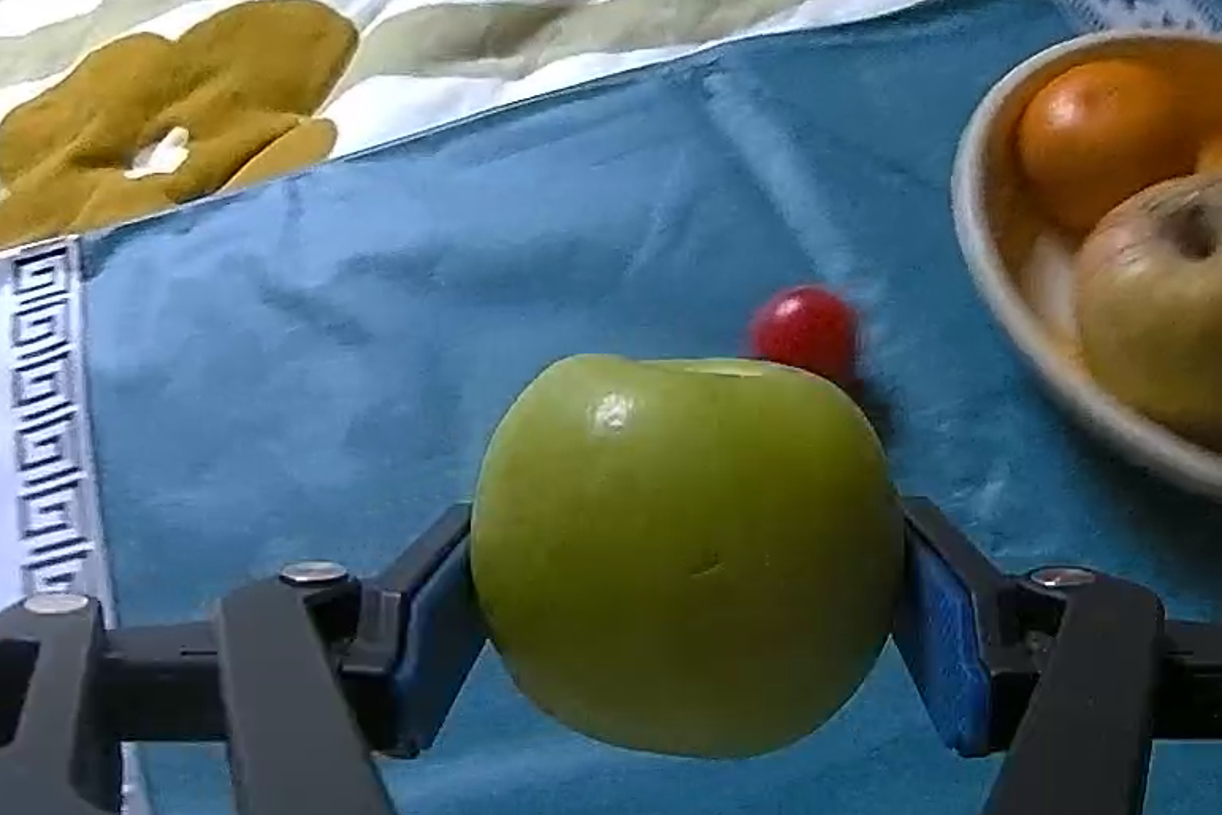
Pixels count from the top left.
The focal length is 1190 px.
If x-coordinates increased from the right edge toward the left edge, would the small orange at column 1103, row 130 have a higher x-coordinate than the green apple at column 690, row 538?

no

From the camera's view, the space between the green apple and the small orange at column 1103, row 130 lies on which side of the green apple, left or right?

right

If a depth cutoff kept only the closer of the small orange at column 1103, row 130 and the green apple, would the small orange at column 1103, row 130 be cut out?

yes

